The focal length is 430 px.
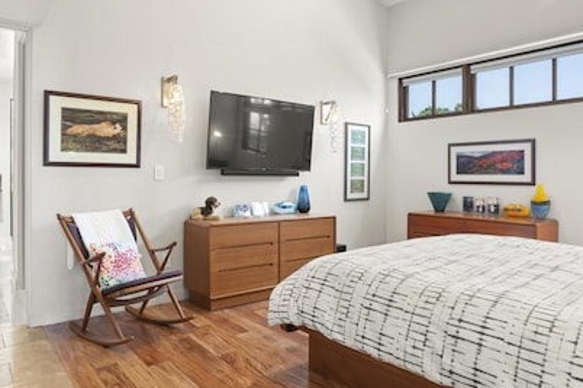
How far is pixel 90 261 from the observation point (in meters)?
2.85

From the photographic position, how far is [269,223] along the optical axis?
3875 mm

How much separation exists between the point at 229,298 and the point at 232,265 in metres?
0.28

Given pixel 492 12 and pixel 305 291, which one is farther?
pixel 492 12

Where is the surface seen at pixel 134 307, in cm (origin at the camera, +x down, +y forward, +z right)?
(92, 363, -126)

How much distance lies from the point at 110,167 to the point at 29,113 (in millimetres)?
660

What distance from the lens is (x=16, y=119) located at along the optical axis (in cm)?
376

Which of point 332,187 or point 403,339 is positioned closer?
point 403,339

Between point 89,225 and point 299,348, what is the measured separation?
172cm

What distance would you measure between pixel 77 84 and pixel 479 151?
3.85 m

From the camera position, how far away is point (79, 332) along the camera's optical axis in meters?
3.12

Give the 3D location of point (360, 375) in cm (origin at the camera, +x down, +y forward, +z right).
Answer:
(89, 213, 34)

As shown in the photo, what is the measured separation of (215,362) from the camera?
2.58 m

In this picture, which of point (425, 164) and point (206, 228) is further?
point (425, 164)

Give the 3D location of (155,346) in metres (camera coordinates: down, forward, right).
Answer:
(0.97, 2.85, -0.85)

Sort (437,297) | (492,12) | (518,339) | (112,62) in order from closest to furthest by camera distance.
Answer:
(518,339) → (437,297) → (112,62) → (492,12)

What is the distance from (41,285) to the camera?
3.34m

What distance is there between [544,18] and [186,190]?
3.79 meters

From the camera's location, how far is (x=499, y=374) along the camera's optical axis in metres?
1.43

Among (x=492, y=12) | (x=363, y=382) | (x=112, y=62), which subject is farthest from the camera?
(x=492, y=12)

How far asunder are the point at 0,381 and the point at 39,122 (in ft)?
5.75

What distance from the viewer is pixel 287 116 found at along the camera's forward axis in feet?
14.6

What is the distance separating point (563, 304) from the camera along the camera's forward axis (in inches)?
57.6
